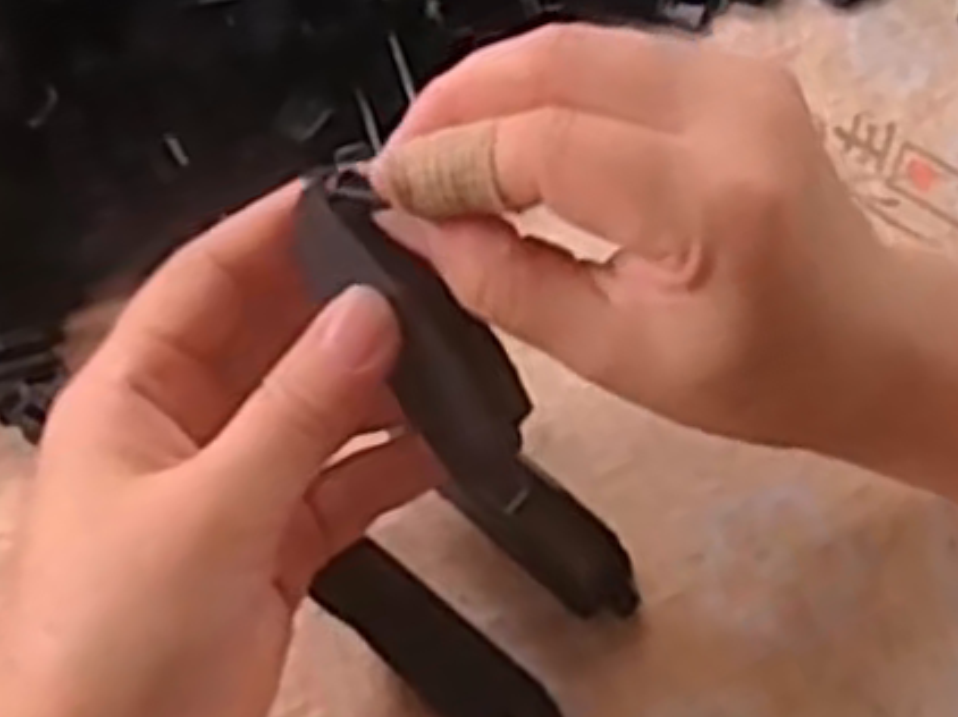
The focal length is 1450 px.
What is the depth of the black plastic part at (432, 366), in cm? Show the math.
Edges: (308, 183), (527, 489)
Physical size ≈ 7.7 cm
Apparent size = √((527 − 308)² + (489 − 183)²) = 376 px
Depth = focal length × physical size ÷ apparent size = 1450 × 7.7 ÷ 376 = 29.7 cm
